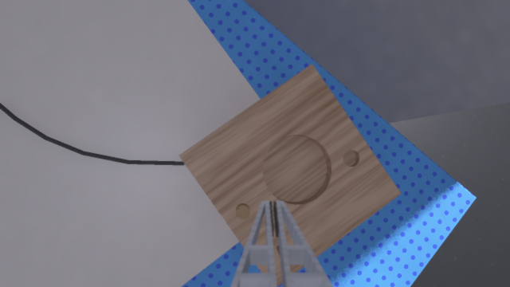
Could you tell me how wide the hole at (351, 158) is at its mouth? around 13 millimeters
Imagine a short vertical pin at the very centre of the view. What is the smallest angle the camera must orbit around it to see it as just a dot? around 4 degrees
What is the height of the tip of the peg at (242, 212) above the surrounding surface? around 7 millimeters
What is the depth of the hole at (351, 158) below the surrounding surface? around 6 millimeters
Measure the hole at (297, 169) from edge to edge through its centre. around 52 millimeters
